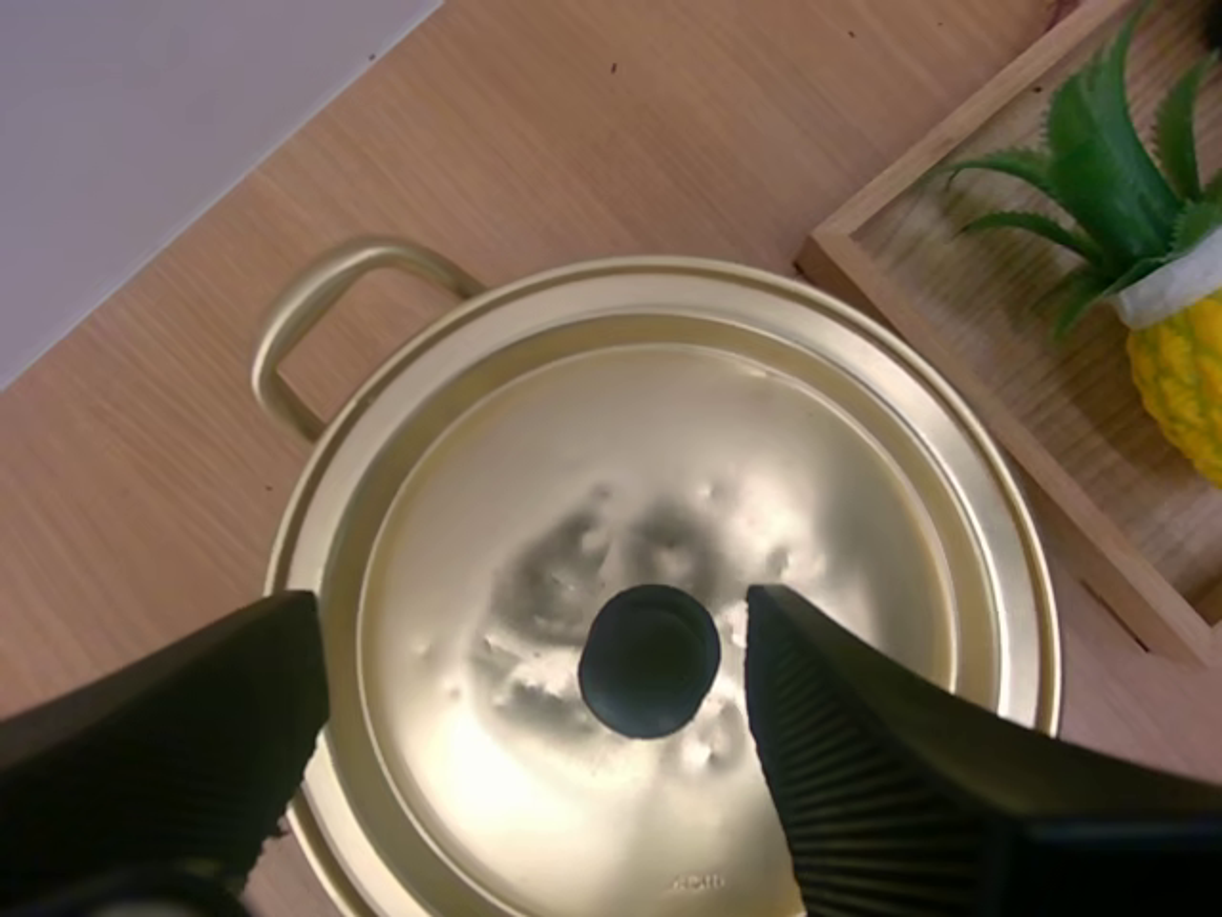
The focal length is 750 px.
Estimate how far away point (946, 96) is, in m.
0.239
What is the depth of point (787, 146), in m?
0.242
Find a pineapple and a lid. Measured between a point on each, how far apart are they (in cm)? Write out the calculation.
Pineapple: pixel (1142, 234), depth ≈ 17.4 cm
Lid: pixel (604, 428), depth ≈ 16.6 cm
Difference across the image ≈ 13.6 cm
Depth difference = 17.4 - 16.6 = 0.8 cm
Distance = √(difference across the image² + depth difference²) = √(13.6² + 0.8²) = 13.6 cm
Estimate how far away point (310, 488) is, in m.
0.161
